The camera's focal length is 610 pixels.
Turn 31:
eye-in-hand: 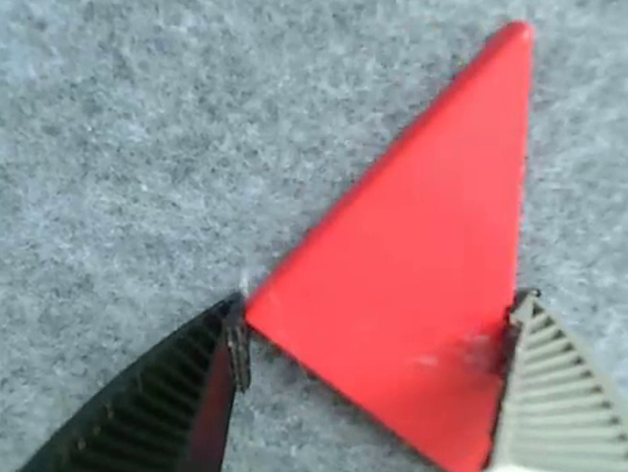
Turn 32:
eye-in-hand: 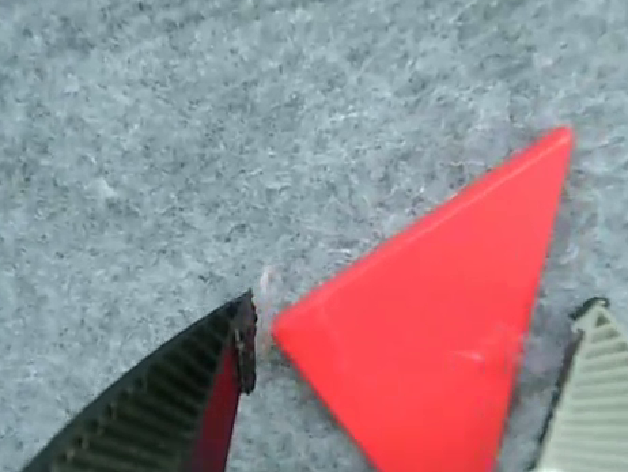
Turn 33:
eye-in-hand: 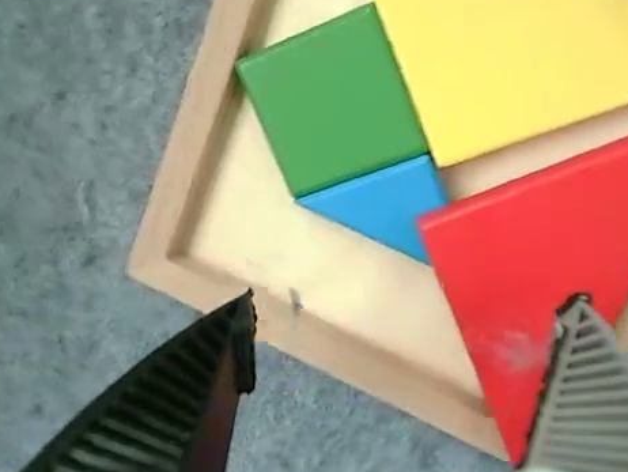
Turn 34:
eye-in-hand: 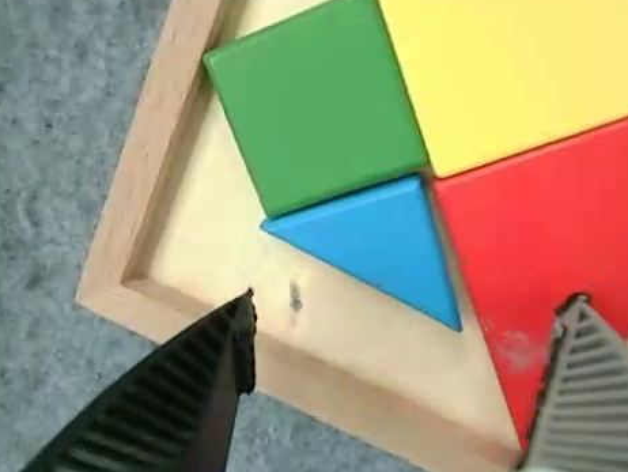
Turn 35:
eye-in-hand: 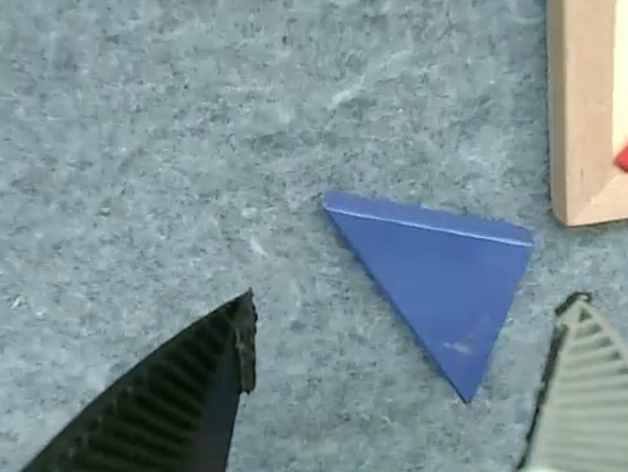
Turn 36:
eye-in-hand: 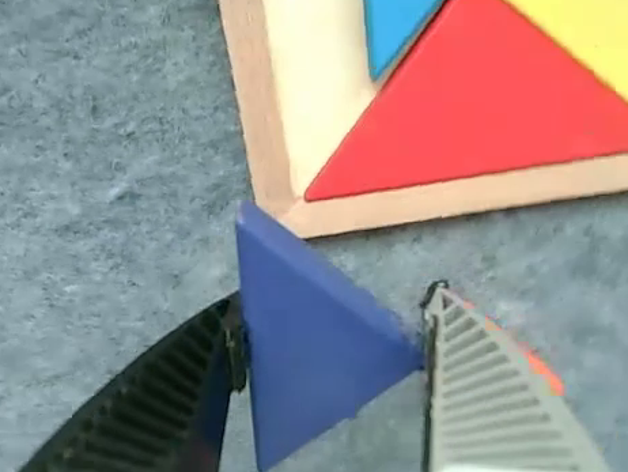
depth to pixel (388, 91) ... 15.7 cm
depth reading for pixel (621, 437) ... 20.2 cm
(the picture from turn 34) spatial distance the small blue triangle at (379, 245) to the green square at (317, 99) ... 3.2 cm
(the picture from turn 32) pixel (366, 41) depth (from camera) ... 11.4 cm
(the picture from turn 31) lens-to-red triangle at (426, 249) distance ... 10.7 cm
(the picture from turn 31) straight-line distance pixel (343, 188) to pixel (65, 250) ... 5.3 cm
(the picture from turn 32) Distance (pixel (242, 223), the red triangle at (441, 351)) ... 4.8 cm
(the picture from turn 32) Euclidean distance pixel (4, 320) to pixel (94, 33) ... 7.3 cm
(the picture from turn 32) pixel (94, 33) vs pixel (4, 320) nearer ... pixel (94, 33)
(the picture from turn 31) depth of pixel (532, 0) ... 9.4 cm
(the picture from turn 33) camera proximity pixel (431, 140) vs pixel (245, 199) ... pixel (431, 140)
